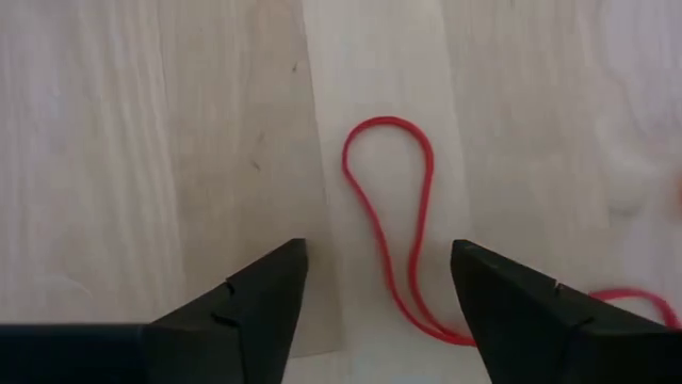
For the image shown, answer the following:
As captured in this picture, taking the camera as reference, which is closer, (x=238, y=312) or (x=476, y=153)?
(x=238, y=312)

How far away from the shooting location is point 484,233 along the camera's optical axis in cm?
10.2

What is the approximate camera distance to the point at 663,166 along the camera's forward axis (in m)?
0.106

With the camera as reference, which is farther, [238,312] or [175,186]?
[175,186]

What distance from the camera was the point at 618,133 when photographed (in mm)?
105

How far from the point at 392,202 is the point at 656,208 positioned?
0.082 meters

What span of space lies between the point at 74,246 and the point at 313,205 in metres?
0.067

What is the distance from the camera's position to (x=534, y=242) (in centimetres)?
10.3

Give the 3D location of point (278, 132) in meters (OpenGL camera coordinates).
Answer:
(-0.018, 0.018, -0.099)

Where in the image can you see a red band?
(396, 218)

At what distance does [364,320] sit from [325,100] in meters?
0.064

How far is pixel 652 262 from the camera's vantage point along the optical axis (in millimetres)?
105

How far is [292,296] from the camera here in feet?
0.295

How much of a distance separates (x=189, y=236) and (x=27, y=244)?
0.144ft

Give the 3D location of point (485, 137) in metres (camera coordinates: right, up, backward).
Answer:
(0.042, 0.017, -0.102)

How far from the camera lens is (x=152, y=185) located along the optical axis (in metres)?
0.097

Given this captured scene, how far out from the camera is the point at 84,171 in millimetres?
96
